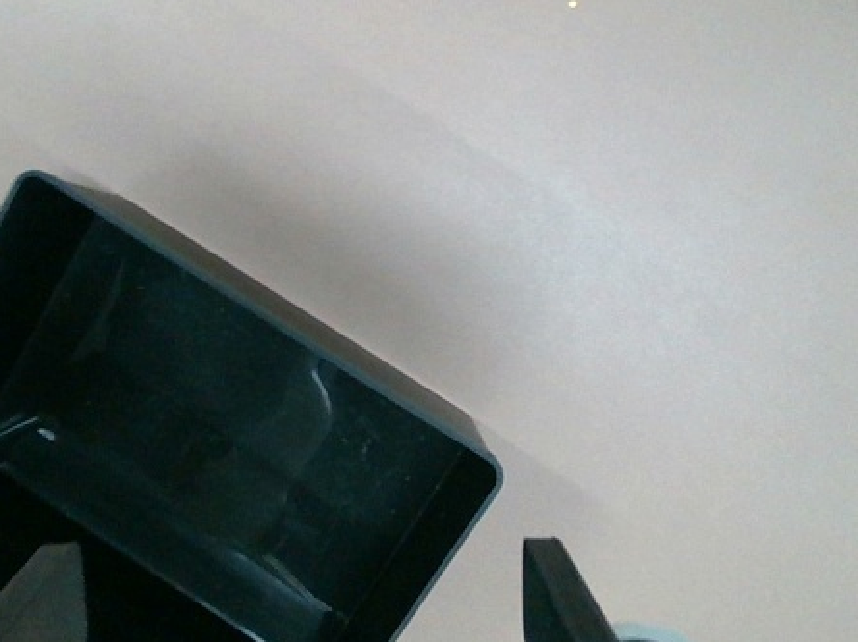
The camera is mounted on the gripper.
Please say distance from gripper finger tip until the box seen at <195, 413>. Give it in centimetres. No need to be exact. Leave out the unit. -> 38
